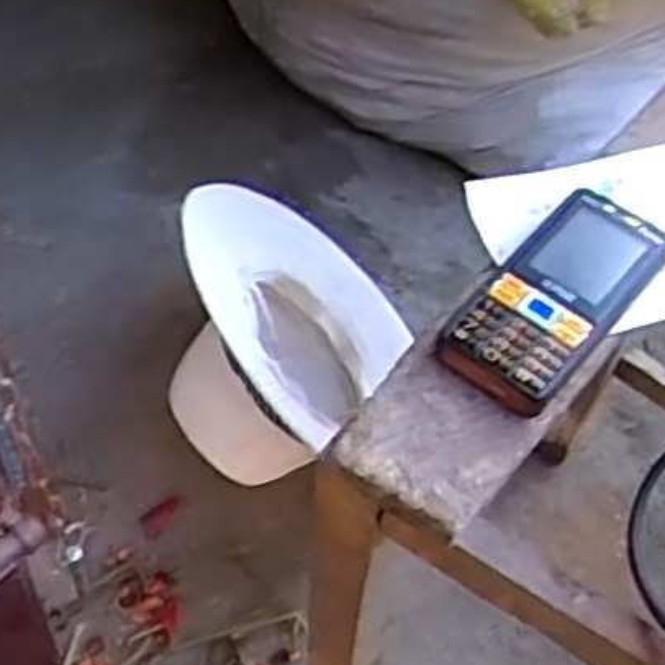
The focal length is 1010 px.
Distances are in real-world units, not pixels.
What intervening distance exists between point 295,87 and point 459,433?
0.820 m

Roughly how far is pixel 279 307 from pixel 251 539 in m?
0.216

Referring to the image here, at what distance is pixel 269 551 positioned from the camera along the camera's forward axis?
2.825ft

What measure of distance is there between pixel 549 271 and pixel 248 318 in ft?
1.212

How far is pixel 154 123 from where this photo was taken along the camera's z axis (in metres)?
1.170

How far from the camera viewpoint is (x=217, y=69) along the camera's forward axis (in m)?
1.167

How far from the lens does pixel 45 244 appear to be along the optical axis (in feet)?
3.595

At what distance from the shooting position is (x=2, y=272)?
1.064 m

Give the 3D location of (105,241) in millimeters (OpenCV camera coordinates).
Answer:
(-243, -96, 1087)

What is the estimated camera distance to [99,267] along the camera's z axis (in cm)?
105.1

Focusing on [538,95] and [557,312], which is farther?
[538,95]

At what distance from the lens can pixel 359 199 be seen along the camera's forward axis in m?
1.119

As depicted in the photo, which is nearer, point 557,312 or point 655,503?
point 557,312

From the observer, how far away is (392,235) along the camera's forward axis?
1.085 m

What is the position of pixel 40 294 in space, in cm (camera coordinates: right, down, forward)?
(-30.4, -3.9, 104.6)

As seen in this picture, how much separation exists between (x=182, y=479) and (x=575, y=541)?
1.162 feet

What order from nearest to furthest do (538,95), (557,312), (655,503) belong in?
(557,312) → (655,503) → (538,95)

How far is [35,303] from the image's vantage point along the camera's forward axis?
1.038 m

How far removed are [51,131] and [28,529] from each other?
31.04 inches

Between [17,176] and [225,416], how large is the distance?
1.514 ft

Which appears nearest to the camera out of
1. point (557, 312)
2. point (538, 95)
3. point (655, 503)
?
point (557, 312)

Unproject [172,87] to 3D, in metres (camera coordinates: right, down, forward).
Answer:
(-0.181, -0.273, 1.167)
